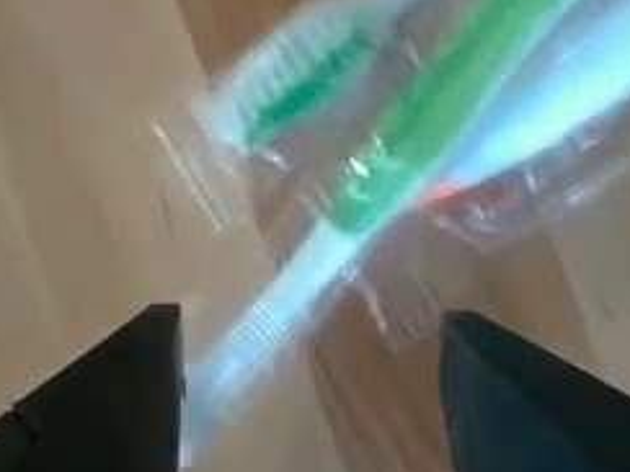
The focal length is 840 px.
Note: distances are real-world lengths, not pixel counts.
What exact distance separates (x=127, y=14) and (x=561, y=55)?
0.258ft

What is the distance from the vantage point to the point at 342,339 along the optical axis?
144mm

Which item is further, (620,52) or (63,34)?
(63,34)

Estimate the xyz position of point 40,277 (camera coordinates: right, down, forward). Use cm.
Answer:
(-5.4, 0.8, 16.1)

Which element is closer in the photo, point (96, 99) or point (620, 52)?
point (620, 52)

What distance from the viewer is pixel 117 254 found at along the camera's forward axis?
156 mm

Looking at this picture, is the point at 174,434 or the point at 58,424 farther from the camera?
the point at 174,434

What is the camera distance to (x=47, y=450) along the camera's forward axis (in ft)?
0.22

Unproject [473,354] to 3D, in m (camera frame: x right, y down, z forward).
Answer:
(0.017, 0.013, 0.094)

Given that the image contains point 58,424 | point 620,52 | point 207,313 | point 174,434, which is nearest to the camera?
point 58,424

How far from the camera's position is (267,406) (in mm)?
148

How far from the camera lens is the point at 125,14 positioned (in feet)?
0.51

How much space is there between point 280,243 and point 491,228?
3.6 centimetres

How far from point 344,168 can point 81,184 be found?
52mm

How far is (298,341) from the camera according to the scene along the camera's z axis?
0.479 feet

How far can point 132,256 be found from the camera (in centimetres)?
15.5

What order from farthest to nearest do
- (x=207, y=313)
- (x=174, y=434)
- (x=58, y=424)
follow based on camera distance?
1. (x=207, y=313)
2. (x=174, y=434)
3. (x=58, y=424)

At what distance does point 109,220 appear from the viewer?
0.16m

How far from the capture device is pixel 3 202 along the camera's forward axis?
6.44 inches

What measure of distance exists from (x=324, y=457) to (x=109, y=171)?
0.07 meters

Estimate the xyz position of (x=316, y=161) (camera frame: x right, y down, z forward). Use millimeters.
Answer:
(0, -13, 144)

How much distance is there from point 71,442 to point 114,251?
0.09m

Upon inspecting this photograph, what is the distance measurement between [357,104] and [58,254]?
6.5cm
